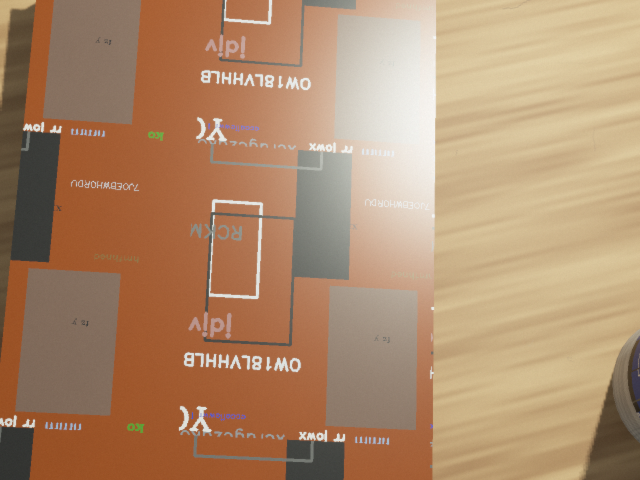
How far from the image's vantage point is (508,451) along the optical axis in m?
0.428

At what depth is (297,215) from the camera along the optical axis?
41.3 centimetres

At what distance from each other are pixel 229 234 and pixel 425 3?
104 millimetres

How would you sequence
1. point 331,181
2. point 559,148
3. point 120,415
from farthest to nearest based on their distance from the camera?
point 559,148, point 331,181, point 120,415

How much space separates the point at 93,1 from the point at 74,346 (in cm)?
11.3

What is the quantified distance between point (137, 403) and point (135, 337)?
0.020 m

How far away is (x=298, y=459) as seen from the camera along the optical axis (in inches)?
15.45

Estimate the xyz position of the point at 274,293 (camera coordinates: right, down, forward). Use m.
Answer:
(-0.014, 0.017, 0.405)

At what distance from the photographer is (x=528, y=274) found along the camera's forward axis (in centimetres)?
44.5

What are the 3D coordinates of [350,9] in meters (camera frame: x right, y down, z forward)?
(0.010, -0.076, 0.434)

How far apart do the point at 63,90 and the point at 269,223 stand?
78mm

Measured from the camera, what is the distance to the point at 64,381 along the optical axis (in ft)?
1.281

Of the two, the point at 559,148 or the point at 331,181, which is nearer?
the point at 331,181

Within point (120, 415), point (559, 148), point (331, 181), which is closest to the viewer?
point (120, 415)

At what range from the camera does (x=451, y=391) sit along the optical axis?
1.414ft

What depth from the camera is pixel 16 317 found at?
0.394 metres

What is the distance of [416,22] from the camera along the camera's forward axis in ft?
1.428

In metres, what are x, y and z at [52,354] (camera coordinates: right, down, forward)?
(-0.080, 0.034, 0.392)

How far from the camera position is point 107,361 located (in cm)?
39.4

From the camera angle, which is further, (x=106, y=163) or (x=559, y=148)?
(x=559, y=148)
